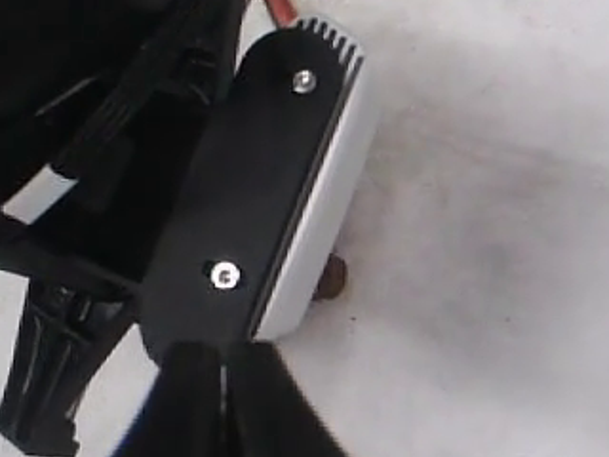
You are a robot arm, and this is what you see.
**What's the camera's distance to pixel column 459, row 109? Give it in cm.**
It's about 33.9cm away.

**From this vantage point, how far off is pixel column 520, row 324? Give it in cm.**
Close to 31.7cm.

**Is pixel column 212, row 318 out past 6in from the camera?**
Yes

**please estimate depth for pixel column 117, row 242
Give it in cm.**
That's 23.0cm.

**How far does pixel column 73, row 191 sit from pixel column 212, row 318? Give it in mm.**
Looks like 62mm.

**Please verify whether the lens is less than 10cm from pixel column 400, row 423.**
No

